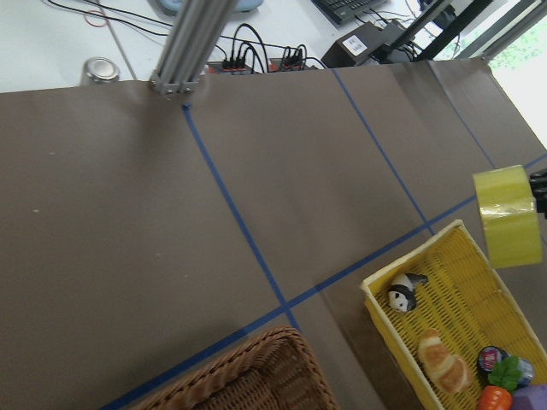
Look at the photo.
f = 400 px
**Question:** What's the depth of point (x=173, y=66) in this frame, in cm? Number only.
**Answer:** 56.4

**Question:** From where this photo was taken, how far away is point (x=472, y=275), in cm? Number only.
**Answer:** 72.2

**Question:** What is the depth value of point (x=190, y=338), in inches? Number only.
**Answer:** 18.6

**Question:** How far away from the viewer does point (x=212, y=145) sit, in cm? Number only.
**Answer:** 61.9

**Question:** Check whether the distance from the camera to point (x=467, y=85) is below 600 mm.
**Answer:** No

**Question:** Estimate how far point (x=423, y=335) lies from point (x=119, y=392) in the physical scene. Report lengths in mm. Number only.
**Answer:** 443

